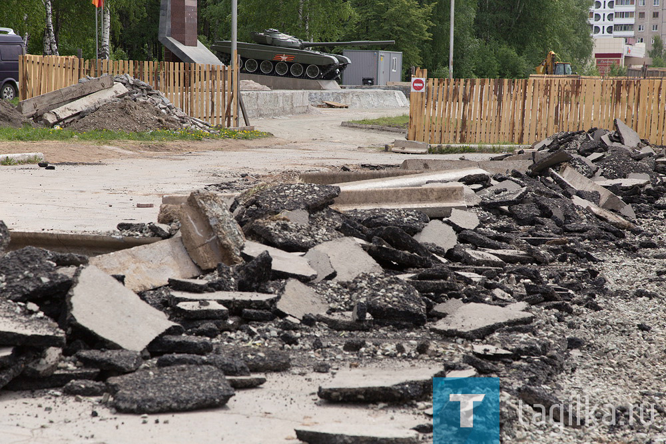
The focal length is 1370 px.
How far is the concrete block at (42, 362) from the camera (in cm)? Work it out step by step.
Endpoints: (27, 375), (61, 347)
True size ≈ 21.7 cm
Apparent size = √((61 − 27)² + (375 − 347)²) = 44 px
Distance = focal length × true size / apparent size = 1370 × 21.7 / 44 = 675.7 cm
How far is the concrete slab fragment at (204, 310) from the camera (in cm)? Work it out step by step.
Endpoints: (174, 310), (228, 309)
True size ≈ 32.9 cm
Apparent size = √((228 − 174)² + (310 − 309)²) = 54 px
Distance = focal length × true size / apparent size = 1370 × 32.9 / 54 = 834.7 cm
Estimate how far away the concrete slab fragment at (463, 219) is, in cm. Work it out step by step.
Endpoints: (450, 213), (479, 224)
True size ≈ 31.9 cm
Apparent size = √((479 − 450)² + (224 − 213)²) = 31 px
Distance = focal length × true size / apparent size = 1370 × 31.9 / 31 = 1409.8 cm
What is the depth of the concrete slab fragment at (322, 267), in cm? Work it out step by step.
Endpoints: (313, 248), (325, 279)
True size ≈ 25.2 cm
Apparent size = √((325 − 313)² + (279 − 248)²) = 33 px
Distance = focal length × true size / apparent size = 1370 × 25.2 / 33 = 1046.2 cm
